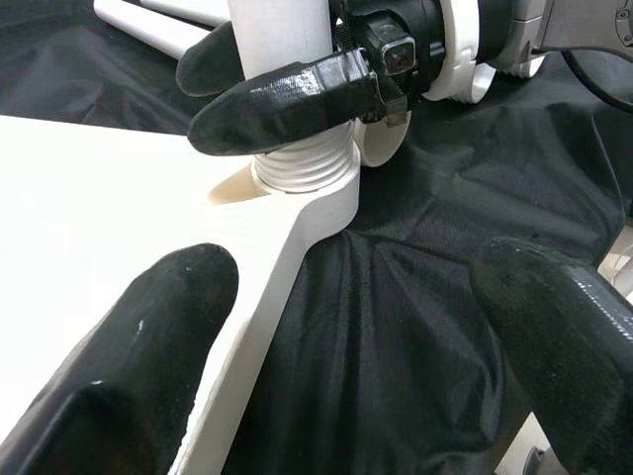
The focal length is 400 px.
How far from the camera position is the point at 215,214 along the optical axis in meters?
0.182

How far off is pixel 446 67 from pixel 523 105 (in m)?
0.127

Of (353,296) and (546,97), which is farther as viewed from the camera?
(546,97)

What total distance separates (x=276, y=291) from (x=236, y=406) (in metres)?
0.046

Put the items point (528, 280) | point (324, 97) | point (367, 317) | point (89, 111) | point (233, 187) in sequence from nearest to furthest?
point (528, 280)
point (324, 97)
point (367, 317)
point (233, 187)
point (89, 111)

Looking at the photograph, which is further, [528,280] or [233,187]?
[233,187]

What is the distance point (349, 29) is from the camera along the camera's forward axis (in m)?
0.149

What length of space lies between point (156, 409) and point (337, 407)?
10.2 centimetres

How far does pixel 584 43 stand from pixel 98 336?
0.690ft

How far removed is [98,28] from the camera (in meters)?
0.388

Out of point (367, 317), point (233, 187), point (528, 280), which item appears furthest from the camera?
point (233, 187)

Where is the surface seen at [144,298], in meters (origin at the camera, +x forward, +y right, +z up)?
(0.068, -0.030, -0.011)

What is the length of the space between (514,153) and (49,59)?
395mm

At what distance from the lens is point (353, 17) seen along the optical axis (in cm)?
14.5

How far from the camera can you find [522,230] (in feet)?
0.642

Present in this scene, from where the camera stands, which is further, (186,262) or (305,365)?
(305,365)

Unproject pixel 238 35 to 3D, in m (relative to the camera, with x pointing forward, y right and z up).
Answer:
(0.145, -0.030, 0.073)

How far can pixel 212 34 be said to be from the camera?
0.190 m

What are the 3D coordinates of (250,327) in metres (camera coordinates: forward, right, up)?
(0.149, -0.026, -0.034)

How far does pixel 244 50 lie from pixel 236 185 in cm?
7.1

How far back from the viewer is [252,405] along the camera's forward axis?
15.5 cm

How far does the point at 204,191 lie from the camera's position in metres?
0.201

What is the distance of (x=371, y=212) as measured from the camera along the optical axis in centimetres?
20.5
